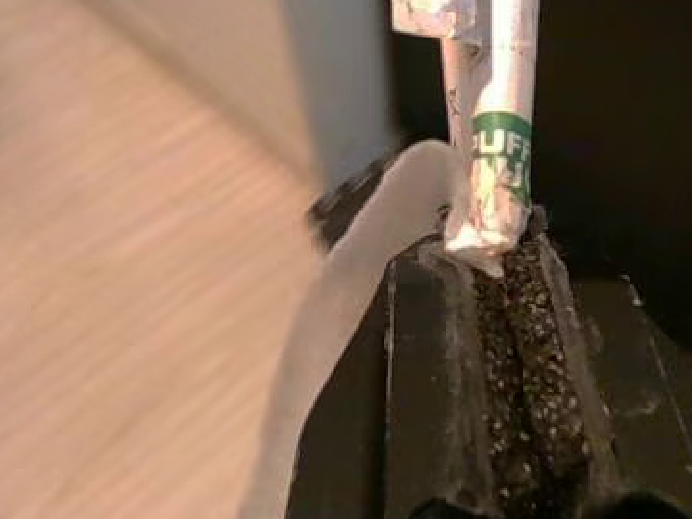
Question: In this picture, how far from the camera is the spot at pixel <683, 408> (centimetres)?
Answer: About 6.5 centimetres

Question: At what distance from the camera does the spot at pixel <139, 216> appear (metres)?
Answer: About 1.104 metres

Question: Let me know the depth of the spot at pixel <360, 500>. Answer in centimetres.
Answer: About 6.3 centimetres

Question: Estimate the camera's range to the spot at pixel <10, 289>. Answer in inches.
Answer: About 42.3 inches

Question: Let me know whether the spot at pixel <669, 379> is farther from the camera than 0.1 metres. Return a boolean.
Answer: False

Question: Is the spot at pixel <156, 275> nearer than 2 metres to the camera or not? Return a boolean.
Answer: True

